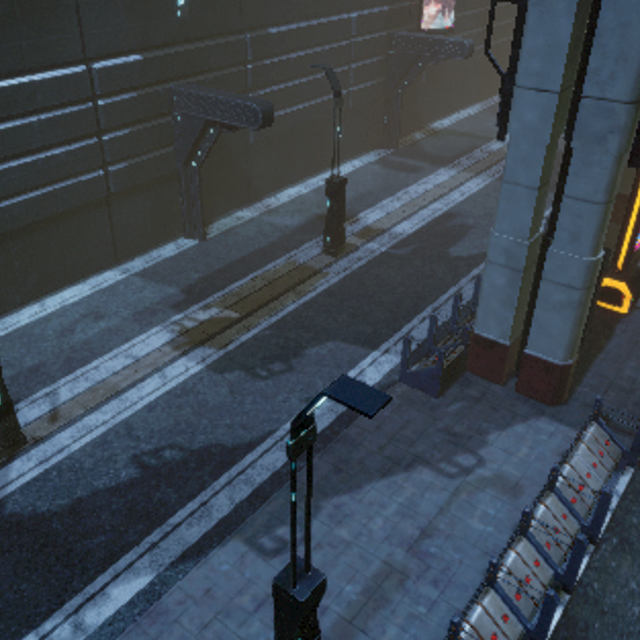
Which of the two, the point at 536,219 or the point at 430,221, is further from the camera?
the point at 430,221

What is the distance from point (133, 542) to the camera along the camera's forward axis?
11308mm

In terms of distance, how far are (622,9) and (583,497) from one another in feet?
26.9

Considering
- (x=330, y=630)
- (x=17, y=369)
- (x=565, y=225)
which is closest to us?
(x=330, y=630)

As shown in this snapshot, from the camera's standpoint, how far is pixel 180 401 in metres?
14.5

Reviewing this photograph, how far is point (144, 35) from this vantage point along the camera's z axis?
17.8m

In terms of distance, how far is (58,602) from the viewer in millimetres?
10316

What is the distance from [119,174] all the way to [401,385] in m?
10.1

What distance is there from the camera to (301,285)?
1905 cm

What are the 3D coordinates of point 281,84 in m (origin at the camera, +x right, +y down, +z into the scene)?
(-1.43, -8.39, 22.91)

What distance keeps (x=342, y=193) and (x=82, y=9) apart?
8.58 metres

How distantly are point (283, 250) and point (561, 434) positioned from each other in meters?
10.4

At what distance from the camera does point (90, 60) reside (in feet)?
55.7

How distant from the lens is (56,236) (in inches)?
700

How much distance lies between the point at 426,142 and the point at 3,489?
79.6 ft

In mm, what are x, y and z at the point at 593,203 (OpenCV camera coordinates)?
(4963, -2152, 12165)

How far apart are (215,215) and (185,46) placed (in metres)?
5.85

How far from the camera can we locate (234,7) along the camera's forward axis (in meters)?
20.1

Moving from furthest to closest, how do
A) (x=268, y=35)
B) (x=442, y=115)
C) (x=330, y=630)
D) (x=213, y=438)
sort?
1. (x=442, y=115)
2. (x=268, y=35)
3. (x=213, y=438)
4. (x=330, y=630)

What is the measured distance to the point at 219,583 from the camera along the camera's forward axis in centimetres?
1071

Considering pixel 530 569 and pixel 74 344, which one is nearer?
pixel 530 569

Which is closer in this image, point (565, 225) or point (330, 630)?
point (330, 630)

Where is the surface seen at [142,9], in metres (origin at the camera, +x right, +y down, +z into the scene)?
(-4.93, -8.57, 17.47)
